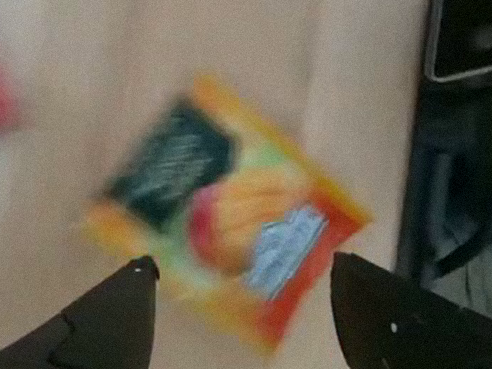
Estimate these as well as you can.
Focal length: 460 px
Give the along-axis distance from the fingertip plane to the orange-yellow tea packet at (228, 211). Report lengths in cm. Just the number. 3.8
